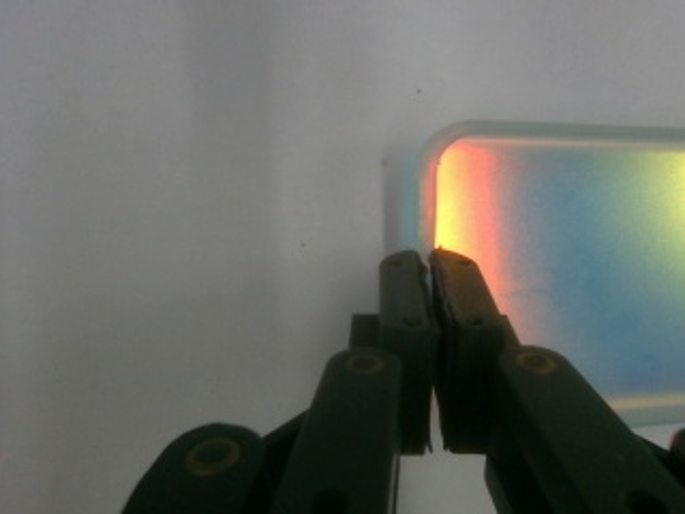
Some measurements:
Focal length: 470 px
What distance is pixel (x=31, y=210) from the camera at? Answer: approx. 11.9 centimetres
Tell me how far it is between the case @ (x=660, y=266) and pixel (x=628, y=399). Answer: approx. 3.5 centimetres
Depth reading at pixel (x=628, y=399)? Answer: approx. 11.1 centimetres
